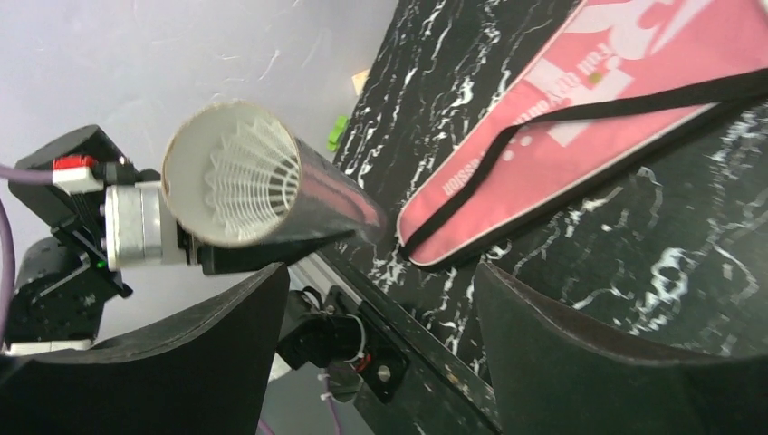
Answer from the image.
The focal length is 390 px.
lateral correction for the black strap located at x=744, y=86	273 mm to the right
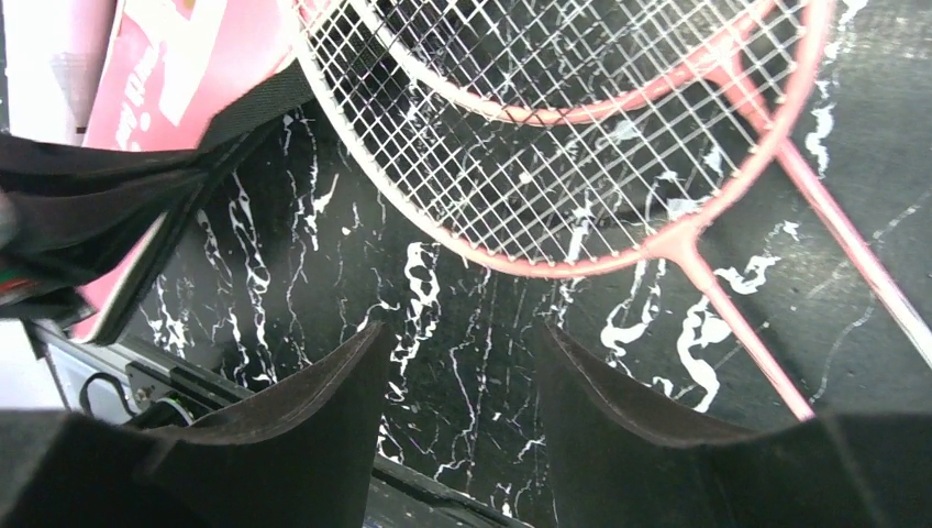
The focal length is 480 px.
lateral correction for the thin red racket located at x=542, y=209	42 mm to the right
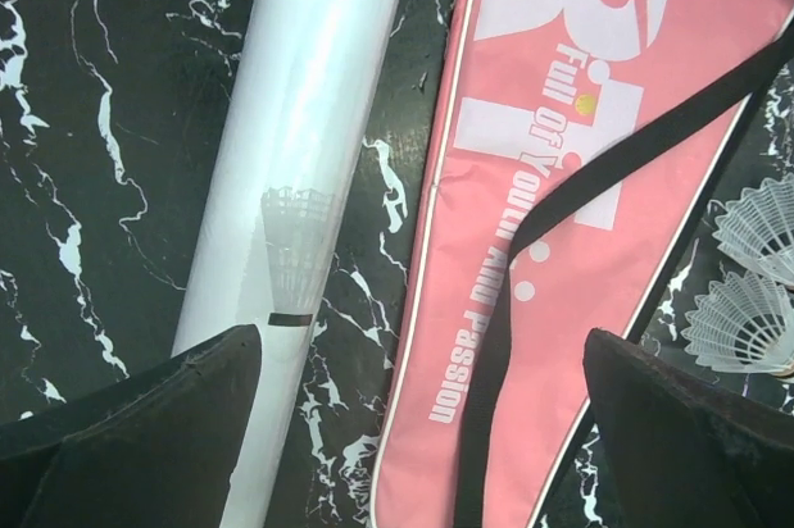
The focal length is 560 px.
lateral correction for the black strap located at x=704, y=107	159 mm to the right
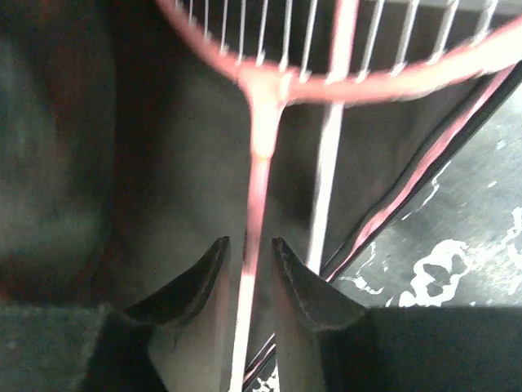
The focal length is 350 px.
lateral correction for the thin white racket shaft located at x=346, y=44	42 mm to the right
